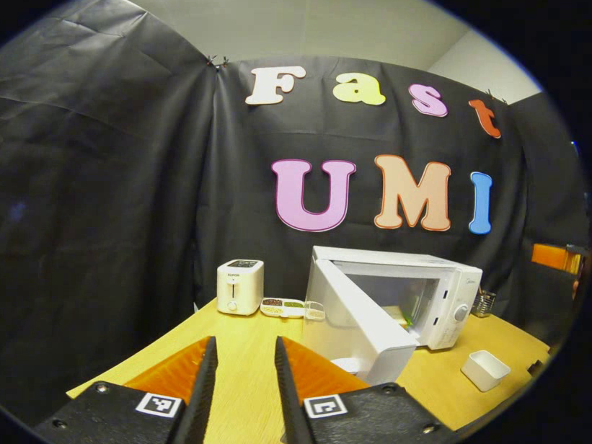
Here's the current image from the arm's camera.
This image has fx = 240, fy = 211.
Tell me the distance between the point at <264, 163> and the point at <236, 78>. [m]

0.594m

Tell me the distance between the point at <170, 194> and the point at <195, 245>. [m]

0.245m

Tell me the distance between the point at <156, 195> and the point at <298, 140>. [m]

0.562m

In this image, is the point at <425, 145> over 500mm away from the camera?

yep

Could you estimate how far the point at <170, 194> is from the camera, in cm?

67.2cm

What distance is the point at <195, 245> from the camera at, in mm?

800mm

